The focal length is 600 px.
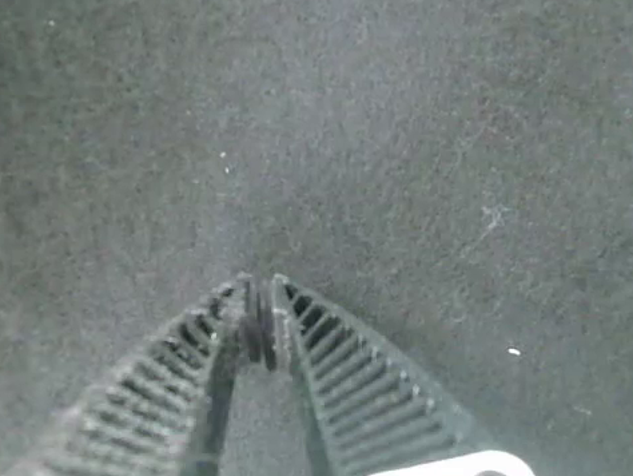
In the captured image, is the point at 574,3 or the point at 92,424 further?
the point at 574,3

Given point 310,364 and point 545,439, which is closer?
point 310,364

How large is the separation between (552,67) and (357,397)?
83mm

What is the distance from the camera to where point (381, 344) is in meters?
0.104

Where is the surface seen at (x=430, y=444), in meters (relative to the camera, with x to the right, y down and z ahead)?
(0.016, 0.028, 0.086)

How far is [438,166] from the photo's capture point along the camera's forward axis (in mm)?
130

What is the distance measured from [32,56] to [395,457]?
0.098 meters

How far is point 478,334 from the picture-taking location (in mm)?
136

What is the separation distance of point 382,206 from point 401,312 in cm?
2.4

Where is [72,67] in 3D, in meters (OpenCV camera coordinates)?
(-0.048, -0.033, 0.118)

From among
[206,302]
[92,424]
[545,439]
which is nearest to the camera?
[92,424]

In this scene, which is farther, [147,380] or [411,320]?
[411,320]

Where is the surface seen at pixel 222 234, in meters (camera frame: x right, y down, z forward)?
(-0.020, -0.001, 0.126)

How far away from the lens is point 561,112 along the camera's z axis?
0.131 m

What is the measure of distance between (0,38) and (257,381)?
0.279 feet

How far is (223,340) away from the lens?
4.18 inches

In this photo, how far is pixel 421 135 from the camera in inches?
5.04

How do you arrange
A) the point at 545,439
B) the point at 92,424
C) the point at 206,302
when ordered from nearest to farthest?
the point at 92,424
the point at 206,302
the point at 545,439

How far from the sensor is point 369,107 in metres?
0.126

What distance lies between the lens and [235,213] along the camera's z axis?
4.95 inches

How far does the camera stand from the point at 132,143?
4.77 inches

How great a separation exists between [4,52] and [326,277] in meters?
0.078

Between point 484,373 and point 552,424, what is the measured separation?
21 millimetres
